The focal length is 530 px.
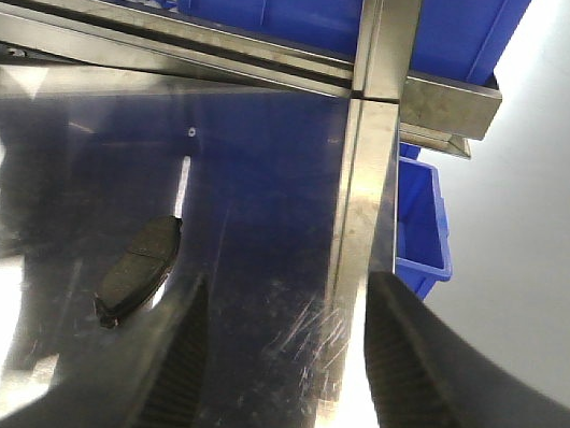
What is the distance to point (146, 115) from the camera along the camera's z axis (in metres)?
0.61

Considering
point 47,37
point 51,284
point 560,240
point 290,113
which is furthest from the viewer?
point 560,240

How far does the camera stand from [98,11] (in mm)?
691

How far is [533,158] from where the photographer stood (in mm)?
1916

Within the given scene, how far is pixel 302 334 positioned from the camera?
38.9 cm

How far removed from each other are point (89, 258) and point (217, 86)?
31.6 cm

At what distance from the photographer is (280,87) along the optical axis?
26.91 inches

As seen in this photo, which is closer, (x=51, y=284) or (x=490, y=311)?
(x=51, y=284)

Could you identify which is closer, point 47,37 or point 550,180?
point 47,37

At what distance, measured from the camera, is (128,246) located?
0.45m

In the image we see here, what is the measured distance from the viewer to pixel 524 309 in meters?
1.42

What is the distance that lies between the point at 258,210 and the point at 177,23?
1.102 feet

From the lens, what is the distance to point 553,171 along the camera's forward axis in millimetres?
1858

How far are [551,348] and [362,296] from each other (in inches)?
44.47

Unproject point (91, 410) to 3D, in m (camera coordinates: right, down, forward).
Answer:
(-0.024, 0.024, 0.069)

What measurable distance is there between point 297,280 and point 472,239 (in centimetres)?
130.7

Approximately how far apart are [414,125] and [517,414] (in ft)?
2.30

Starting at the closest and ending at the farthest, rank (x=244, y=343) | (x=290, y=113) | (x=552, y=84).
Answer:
1. (x=244, y=343)
2. (x=290, y=113)
3. (x=552, y=84)

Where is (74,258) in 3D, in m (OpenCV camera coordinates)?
(-0.169, 0.036, 0.434)

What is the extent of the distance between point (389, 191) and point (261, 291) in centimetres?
17.5

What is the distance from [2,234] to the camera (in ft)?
1.48

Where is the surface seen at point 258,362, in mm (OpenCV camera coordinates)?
(-18, 101, 371)

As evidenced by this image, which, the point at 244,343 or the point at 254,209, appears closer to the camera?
the point at 244,343
